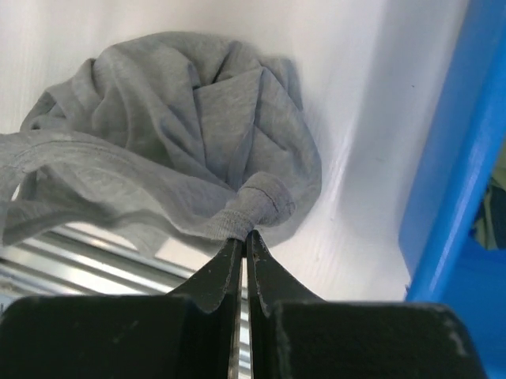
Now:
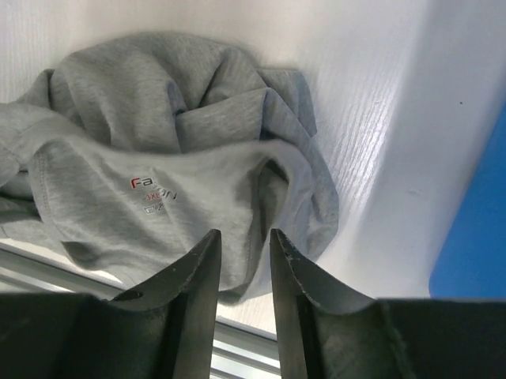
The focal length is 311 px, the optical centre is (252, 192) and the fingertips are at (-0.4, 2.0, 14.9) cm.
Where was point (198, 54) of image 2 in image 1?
[211, 46]
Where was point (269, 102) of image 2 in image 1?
[265, 78]
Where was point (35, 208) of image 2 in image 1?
[63, 182]
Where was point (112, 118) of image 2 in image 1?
[143, 90]
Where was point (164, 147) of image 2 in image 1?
[185, 109]
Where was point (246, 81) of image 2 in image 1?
[248, 64]
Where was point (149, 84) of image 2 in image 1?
[173, 65]
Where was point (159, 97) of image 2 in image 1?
[181, 73]
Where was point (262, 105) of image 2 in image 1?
[260, 78]
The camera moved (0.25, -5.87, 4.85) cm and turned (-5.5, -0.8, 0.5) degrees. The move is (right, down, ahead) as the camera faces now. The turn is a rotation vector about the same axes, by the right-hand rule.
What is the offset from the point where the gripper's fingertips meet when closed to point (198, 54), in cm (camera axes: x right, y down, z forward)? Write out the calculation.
In image 1: (211, 46)
Lens distortion: small
Corrected for the turn = (211, 46) rotated by (5.5, 0.8, -0.5) degrees = (212, 8)
Shift in y = 8 − 54 = -46 px
Pixels from centre = 8 − 192 = -184 px
Depth = (focal length × move down − pixels from centre × move ahead) / shift = (311 × (-5.87) − (-184) × 4.85) / (-46) = (-1825.57 − (-892.4)) / (-46) = -933.17 / (-46) = 20.3 cm
Right of the camera = (x − centre x) × depth / focal length = (198 − 252) × 20.3 / 311 = -3.5 cm
Down from the camera = (y − centre y) × depth / focal length = (54 − 192) × 20.3 / 311 = -9.0 cm
Offset = (right, down, depth) − fingertips = (-3.5, -9.0, 20.3) − (-0.4, 2.0, 14.9) = (-3.1, -11.0, 5.4) cm
Would the fingertips close on that exact spot? no
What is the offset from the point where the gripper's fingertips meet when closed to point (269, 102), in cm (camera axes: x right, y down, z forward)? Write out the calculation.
In image 1: (265, 78)
Lens distortion: small
Corrected for the turn = (265, 78) rotated by (5.5, 0.8, -0.5) degrees = (269, 43)
Shift in y = 43 − 102 = -59 px
Pixels from centre = 43 − 192 = -149 px
Depth = (focal length × move down − pixels from centre × move ahead) / shift = (311 × (-5.87) − (-149) × 4.85) / (-59) = (-1825.57 − (-722.65)) / (-59) = -1102.92 / (-59) = 18.7 cm
Right of the camera = (x − centre x) × depth / focal length = (269 − 252) × 18.7 / 311 = 1.0 cm
Down from the camera = (y − centre y) × depth / focal length = (102 − 192) × 18.7 / 311 = -5.4 cm
Offset = (right, down, depth) − fingertips = (1.0, -5.4, 18.7) − (-0.4, 2.0, 14.9) = (1.4, -7.4, 3.8) cm
Would the fingertips close on that exact spot? no
